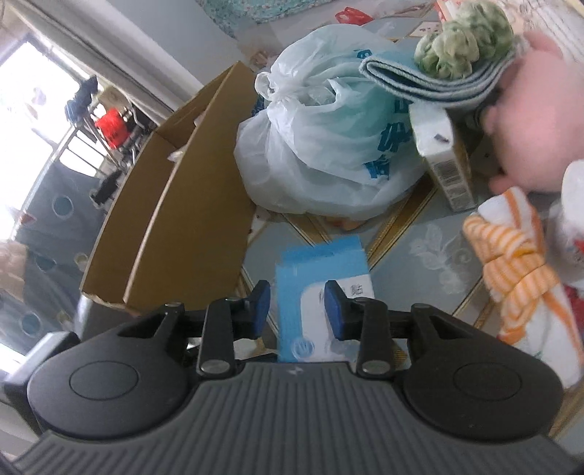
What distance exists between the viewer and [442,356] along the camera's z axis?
0.187 ft

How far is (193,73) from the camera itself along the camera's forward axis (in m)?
1.59

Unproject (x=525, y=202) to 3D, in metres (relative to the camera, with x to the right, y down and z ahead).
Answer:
(0.140, -0.016, 0.122)

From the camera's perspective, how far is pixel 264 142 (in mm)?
244

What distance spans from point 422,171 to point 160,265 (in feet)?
0.79

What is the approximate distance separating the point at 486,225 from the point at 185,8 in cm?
195.6

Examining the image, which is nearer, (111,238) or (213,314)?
(213,314)

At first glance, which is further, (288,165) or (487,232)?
(288,165)

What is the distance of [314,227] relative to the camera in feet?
0.90

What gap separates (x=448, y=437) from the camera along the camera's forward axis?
0.03 meters

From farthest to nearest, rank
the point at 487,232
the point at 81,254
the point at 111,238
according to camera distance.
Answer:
the point at 81,254 > the point at 111,238 > the point at 487,232

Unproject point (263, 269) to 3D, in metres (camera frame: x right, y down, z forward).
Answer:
(-0.036, 0.043, 0.289)

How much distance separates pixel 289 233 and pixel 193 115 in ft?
1.12

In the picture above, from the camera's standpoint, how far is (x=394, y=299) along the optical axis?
0.19 meters

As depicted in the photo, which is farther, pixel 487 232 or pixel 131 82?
pixel 131 82

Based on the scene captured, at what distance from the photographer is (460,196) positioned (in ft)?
0.56

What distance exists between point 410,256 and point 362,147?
92mm

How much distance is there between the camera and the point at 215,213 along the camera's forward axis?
0.28 metres

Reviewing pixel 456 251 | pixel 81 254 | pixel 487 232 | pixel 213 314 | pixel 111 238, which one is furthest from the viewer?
pixel 81 254

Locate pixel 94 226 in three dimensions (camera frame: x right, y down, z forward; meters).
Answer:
(-1.980, -0.032, 2.127)

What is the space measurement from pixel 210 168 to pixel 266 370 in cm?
26.2

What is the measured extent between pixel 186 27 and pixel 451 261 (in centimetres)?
195.2

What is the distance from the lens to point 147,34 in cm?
113.2
